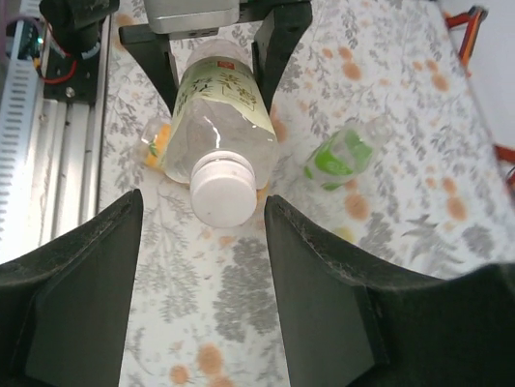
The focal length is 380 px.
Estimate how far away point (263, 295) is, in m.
0.489
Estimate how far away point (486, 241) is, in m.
0.620
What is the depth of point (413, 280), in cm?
6.9
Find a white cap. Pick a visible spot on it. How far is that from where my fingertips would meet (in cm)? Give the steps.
Where the fingertips would meet: pixel (203, 202), depth ≈ 14.9 cm
White cap: pixel (223, 197), depth ≈ 16.9 cm
Forward = object depth − fingertip depth = 16.9 − 14.9 = 2.0 cm
Right of the fingertips ≈ 0.9 cm
Down from the fingertips ≈ 0.1 cm
Distance = √(forward² + right² + down²) = √(2.0² + 0.9² + 0.1²) = 2.2 cm
